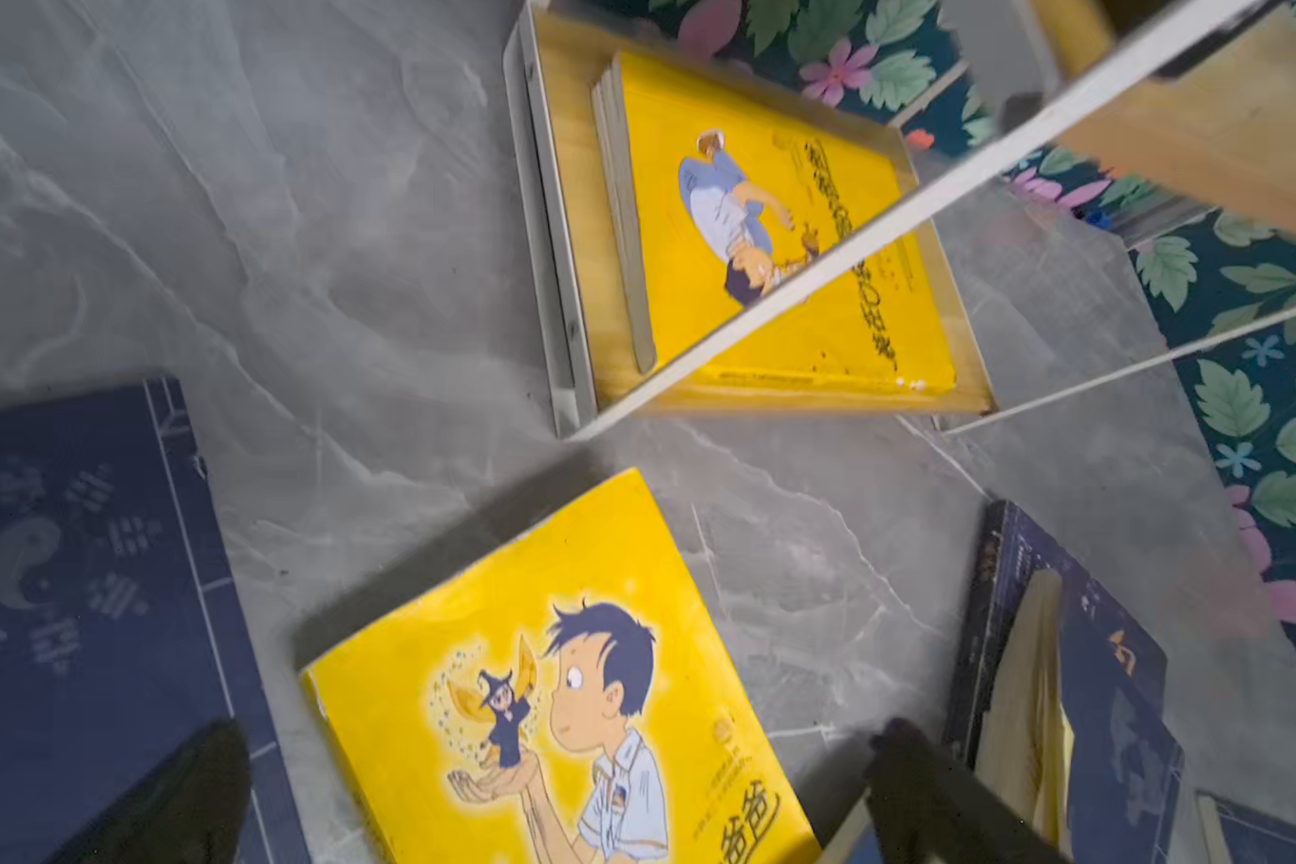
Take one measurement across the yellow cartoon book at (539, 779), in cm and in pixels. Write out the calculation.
Real size ≈ 14.6 cm
Edge pixels: (384, 854), (740, 685)
Size in the image = √((740 − 384)² + (854 − 685)²) = 394 px
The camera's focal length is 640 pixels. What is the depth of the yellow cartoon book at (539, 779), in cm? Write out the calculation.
Depth = focal length × real size / size in the image = 640 × 14.6 / 394 = 23.7 cm
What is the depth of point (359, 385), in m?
0.252
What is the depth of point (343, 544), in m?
0.231
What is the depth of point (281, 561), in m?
0.220
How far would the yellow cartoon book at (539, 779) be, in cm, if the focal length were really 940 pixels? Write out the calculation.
Depth = focal length × real size / size in the image = 940 × 14.6 / 394 = 34.8 cm
